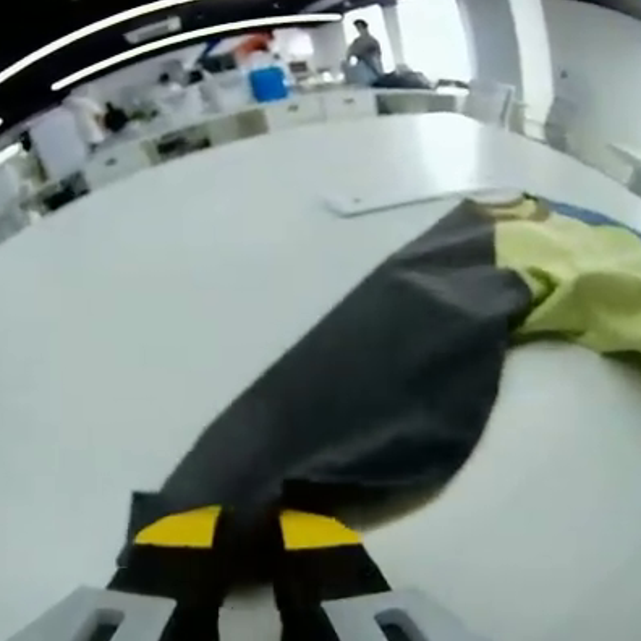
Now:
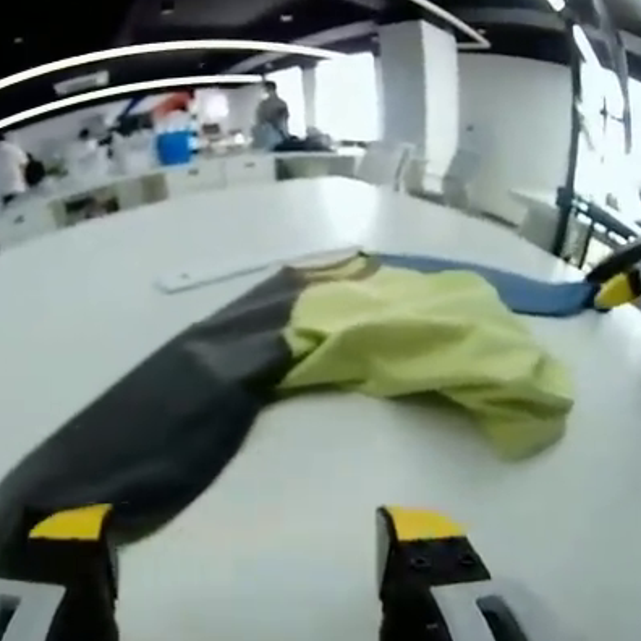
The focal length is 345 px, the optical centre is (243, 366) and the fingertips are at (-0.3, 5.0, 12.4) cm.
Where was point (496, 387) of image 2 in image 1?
out of view
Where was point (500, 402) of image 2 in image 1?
out of view
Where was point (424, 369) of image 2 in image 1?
out of view
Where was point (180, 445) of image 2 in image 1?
[436, 395]
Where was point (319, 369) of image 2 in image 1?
[553, 315]
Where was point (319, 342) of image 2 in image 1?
[552, 286]
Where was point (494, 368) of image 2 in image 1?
out of view
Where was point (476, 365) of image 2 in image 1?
out of view
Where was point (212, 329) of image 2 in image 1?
[412, 261]
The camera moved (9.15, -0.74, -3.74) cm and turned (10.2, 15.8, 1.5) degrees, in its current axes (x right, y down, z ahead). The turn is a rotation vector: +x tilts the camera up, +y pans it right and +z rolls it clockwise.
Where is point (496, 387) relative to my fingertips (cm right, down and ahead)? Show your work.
Match in image 1: out of view, so can't triangulate
Depth ~ 16.3 cm
Right of the camera ~ 14.9 cm
Down from the camera ~ 1.2 cm
Offset = (right, down, depth) - fingertips = (14.9, 1.2, 16.3) - (-0.3, 5.0, 12.4) = (15.2, -3.8, 3.9) cm
Between the fingers? no
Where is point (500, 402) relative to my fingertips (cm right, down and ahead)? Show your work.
Match in image 1: out of view, so can't triangulate
Depth ~ 16.7 cm
Right of the camera ~ 15.8 cm
Down from the camera ~ 2.2 cm
Offset = (right, down, depth) - fingertips = (15.8, 2.2, 16.7) - (-0.3, 5.0, 12.4) = (16.1, -2.8, 4.3) cm
Between the fingers? no
